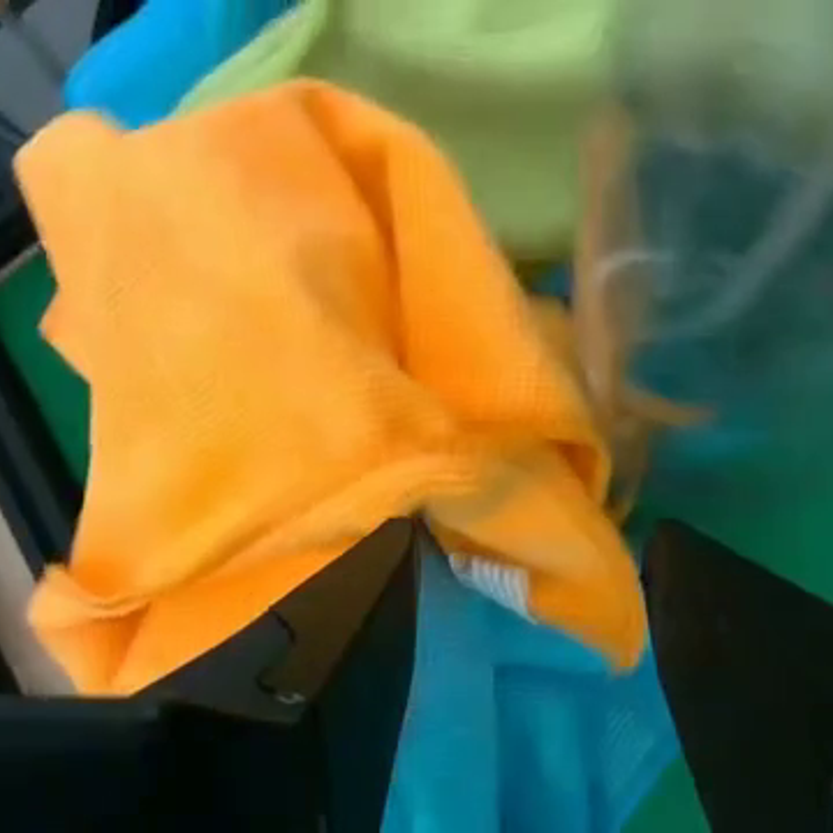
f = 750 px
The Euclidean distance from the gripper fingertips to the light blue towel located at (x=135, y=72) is 0.237 m.
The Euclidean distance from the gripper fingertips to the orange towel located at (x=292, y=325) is 0.066 m.
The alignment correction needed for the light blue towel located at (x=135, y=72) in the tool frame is 0.118 m to the left and 0.082 m up.
